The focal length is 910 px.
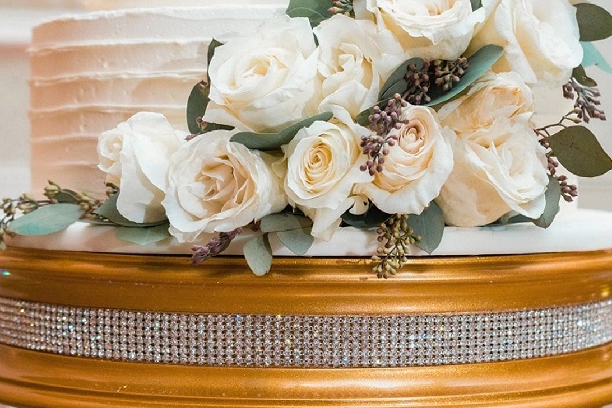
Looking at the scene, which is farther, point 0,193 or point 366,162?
point 0,193

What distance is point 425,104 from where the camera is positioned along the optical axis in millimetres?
707

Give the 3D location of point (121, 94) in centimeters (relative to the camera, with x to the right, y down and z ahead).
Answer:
(-17, -10, 84)

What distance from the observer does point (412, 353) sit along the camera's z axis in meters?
0.75

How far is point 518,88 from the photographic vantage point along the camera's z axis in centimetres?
70

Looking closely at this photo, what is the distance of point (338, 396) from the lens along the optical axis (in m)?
0.72

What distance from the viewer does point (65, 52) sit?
0.88 metres

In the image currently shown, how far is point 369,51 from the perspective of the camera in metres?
0.71

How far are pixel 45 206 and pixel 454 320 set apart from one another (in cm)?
38

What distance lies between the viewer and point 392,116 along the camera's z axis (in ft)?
2.21

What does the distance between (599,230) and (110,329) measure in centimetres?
44

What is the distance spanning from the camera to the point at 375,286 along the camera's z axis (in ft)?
2.38

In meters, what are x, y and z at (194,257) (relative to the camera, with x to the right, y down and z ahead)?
(-0.09, 0.04, 0.71)

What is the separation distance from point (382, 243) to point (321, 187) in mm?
77

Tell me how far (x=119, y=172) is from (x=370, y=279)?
230mm

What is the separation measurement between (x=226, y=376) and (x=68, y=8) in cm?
118

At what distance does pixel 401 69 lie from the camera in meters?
0.71

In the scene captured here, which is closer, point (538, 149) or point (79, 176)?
point (538, 149)

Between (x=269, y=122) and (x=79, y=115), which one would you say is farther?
(x=79, y=115)

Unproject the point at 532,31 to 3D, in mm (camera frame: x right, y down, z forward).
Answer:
(176, -135, 703)

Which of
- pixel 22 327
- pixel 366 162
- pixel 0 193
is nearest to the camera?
pixel 366 162

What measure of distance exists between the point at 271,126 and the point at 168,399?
24 cm

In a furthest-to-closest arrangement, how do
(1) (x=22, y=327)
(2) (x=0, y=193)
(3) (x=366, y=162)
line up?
(2) (x=0, y=193) > (1) (x=22, y=327) > (3) (x=366, y=162)
